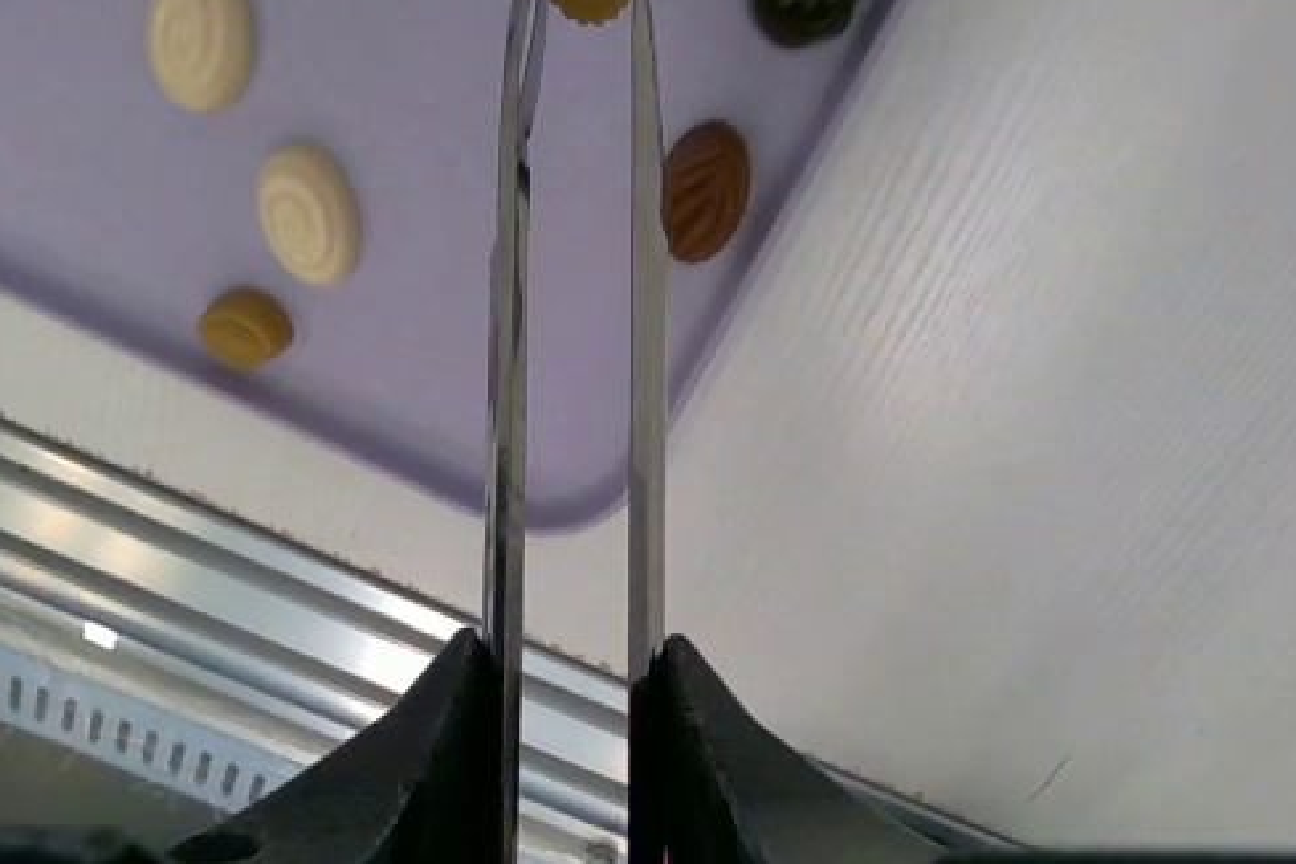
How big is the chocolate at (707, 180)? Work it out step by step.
Real size ≈ 3.4 cm
Endpoints: (707, 123), (707, 261)
Apparent size = 261 - 123 = 138 px
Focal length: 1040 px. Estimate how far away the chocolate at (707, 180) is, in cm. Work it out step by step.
Distance = focal length × real size / apparent size = 1040 × 3.4 / 138 = 25.6 cm
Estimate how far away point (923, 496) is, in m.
0.31
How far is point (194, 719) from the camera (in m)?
0.39
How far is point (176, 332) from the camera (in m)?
0.31
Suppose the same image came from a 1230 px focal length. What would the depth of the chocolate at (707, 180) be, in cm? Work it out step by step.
Distance = focal length × real size / apparent size = 1230 × 3.4 / 138 = 30.3 cm
